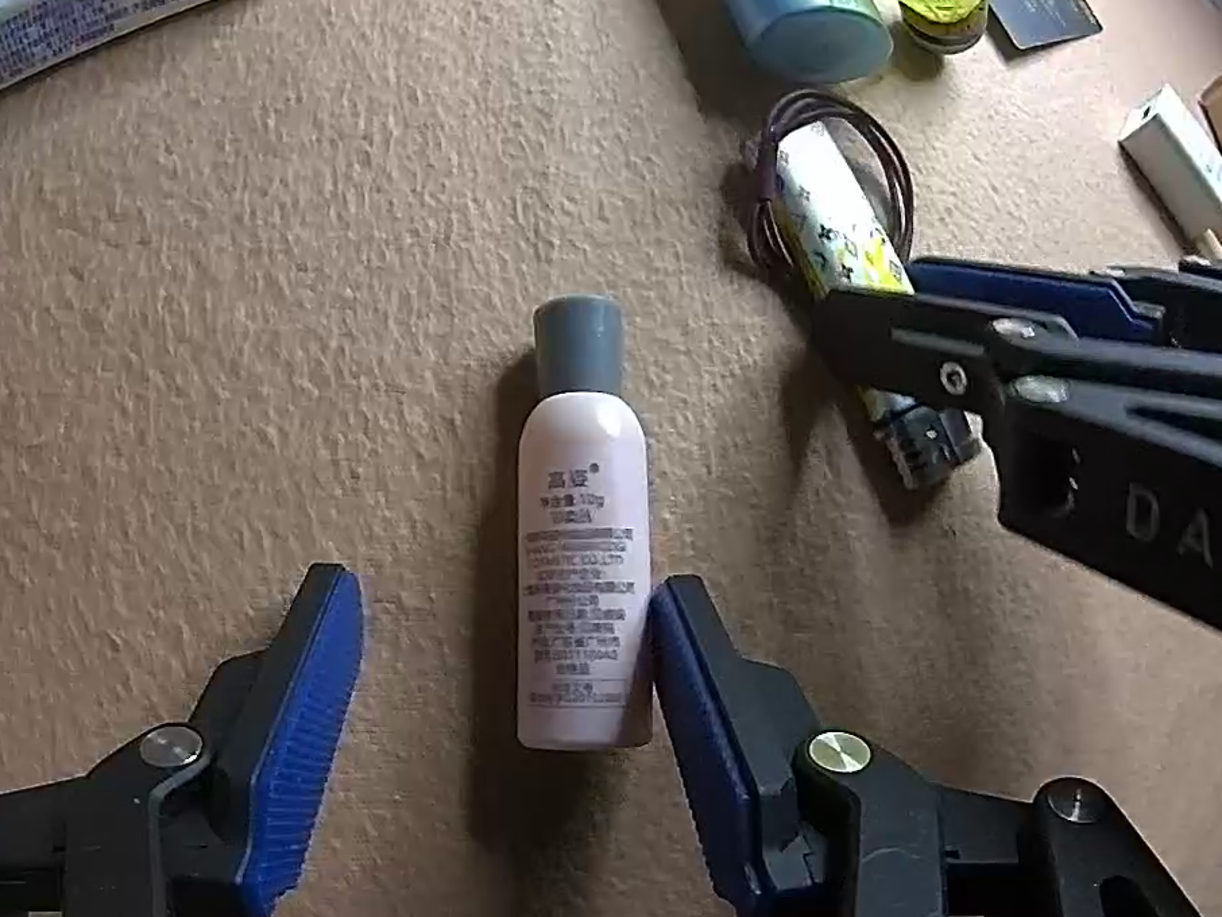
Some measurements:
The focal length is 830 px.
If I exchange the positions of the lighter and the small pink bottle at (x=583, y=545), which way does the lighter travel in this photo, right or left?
left

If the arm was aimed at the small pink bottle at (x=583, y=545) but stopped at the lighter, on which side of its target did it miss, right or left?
right

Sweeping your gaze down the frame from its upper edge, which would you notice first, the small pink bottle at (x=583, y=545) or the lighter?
the lighter

